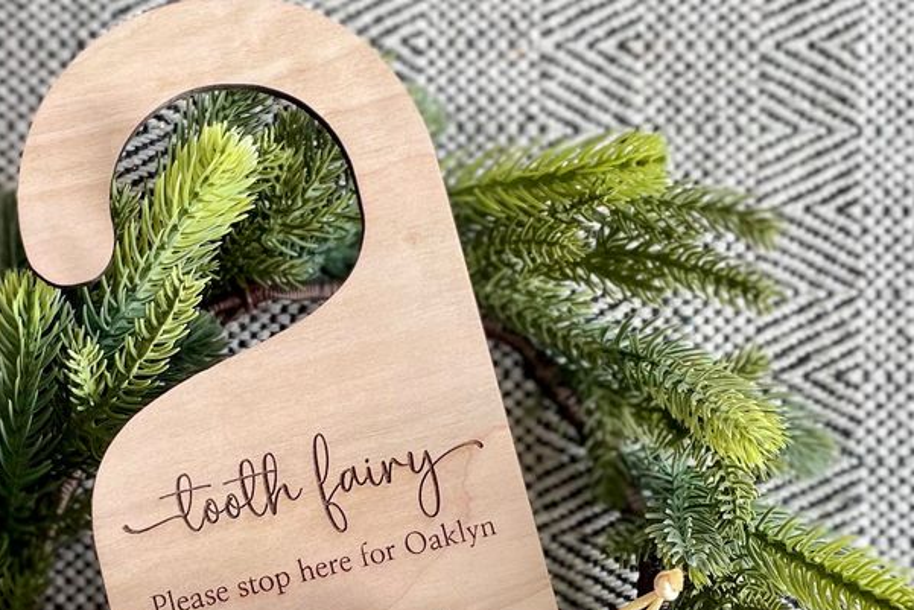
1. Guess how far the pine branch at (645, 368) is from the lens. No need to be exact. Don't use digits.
Nineteen inches.
